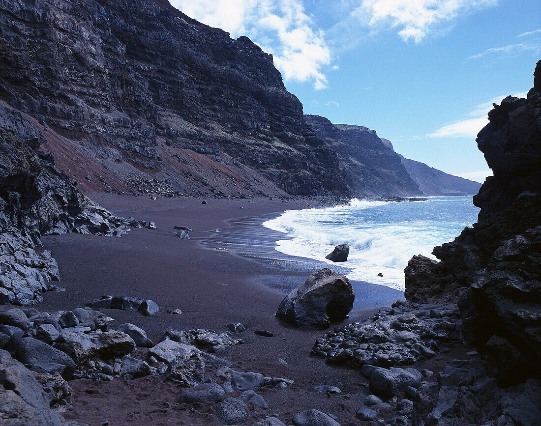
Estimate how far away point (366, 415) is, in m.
2.91
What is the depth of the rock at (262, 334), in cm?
477.7
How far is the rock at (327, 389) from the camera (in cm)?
339.1
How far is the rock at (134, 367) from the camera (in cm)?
325.8
